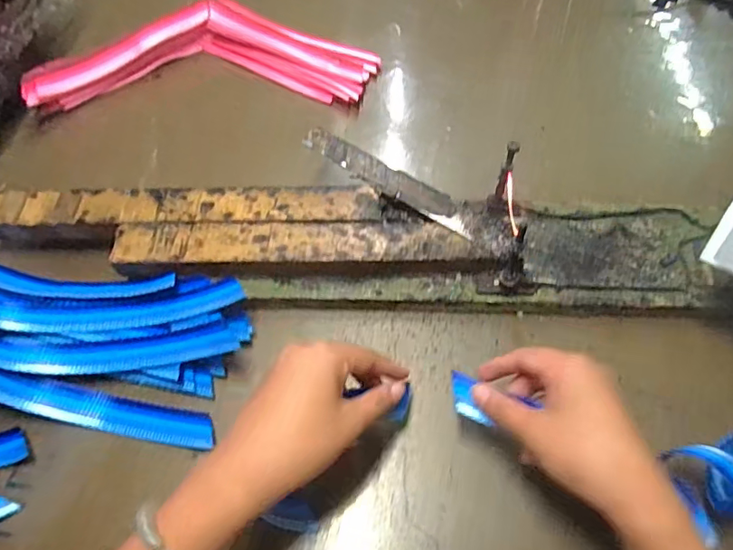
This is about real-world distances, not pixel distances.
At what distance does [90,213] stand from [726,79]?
2.599 ft

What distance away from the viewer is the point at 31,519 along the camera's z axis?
0.379 metres

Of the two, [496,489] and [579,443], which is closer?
[579,443]

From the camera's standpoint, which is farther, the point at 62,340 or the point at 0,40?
the point at 0,40

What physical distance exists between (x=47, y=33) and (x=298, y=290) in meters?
0.471

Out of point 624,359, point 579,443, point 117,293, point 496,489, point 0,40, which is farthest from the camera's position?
point 0,40

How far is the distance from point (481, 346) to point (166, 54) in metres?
0.485

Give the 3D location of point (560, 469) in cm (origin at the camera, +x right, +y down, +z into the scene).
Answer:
(10.8, 10.7, 27.5)

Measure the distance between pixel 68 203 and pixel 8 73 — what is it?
0.678 feet

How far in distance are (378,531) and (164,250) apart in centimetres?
26.6

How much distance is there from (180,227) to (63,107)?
259 mm

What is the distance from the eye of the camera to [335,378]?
310 mm

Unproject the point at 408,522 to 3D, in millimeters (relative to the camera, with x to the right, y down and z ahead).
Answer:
(30, 168, 354)

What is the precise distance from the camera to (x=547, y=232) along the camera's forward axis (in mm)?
446

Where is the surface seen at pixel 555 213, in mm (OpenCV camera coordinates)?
(175, -56, 455)

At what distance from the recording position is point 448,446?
1.237 feet

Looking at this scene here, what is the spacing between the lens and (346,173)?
0.456 metres

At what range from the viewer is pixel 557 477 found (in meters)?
0.276

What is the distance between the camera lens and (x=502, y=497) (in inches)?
13.92

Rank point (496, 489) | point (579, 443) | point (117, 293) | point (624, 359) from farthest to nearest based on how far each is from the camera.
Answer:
point (117, 293) > point (624, 359) > point (496, 489) > point (579, 443)

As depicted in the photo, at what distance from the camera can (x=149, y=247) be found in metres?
0.433

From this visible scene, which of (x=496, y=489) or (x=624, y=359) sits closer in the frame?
(x=496, y=489)

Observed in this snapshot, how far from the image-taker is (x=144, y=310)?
0.427m
